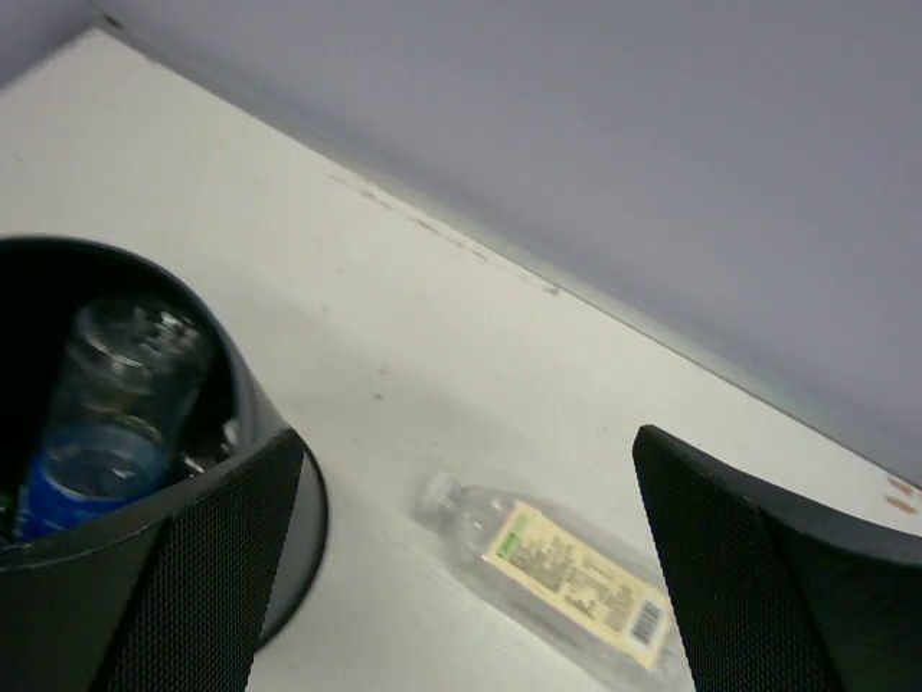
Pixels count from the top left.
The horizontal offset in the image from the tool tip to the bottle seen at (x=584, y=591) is 3 in right.
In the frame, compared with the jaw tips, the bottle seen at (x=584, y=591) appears lower.
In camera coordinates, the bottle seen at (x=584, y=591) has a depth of 16 in.
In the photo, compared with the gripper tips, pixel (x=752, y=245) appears higher.
